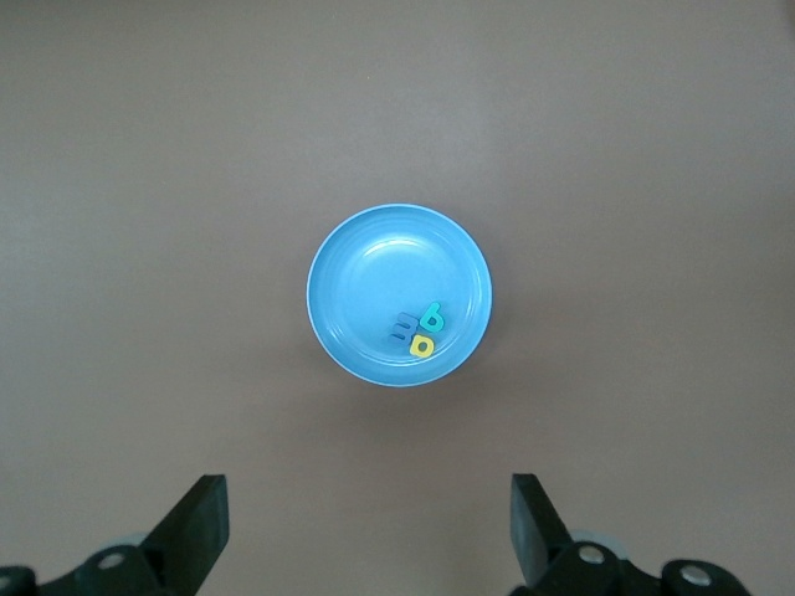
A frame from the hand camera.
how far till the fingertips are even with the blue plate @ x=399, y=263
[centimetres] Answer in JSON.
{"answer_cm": 37.1}
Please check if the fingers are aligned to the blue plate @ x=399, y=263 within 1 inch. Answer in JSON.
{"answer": false}
